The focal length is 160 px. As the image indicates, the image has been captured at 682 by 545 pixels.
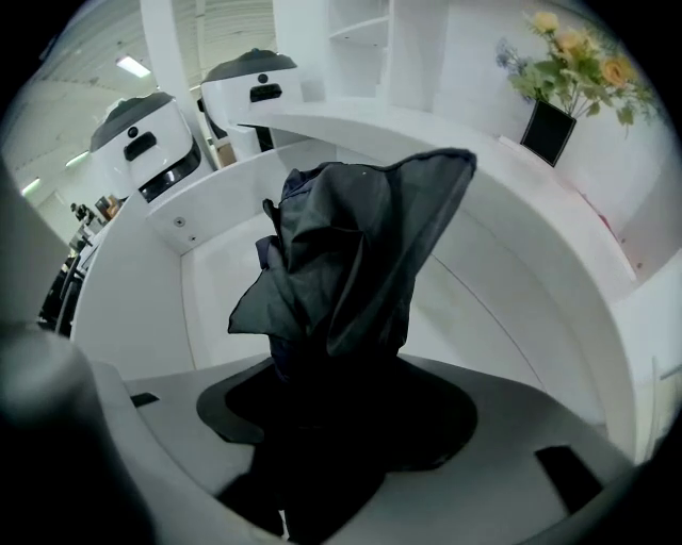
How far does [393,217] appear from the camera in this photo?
0.230ft

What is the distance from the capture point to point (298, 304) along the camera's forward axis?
0.259 feet

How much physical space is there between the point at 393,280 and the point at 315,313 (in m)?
0.04

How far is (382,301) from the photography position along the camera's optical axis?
0.07m

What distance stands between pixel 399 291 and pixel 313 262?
4.2 centimetres

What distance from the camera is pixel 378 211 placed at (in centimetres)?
7.3

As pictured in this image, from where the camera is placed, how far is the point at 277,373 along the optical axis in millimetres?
83

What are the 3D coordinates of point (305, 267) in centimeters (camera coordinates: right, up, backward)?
(-1.8, 0.3, -7.9)

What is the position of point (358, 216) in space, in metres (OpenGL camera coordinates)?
(0.009, 0.028, -0.076)

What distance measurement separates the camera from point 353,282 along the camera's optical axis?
2.89 inches

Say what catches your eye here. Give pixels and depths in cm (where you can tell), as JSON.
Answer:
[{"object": "open white drawer", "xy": [210, 293]}, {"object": "dark folded umbrella", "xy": [343, 249], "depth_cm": 7.7}]

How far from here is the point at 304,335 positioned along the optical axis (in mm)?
77

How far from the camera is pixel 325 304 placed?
7.6 centimetres
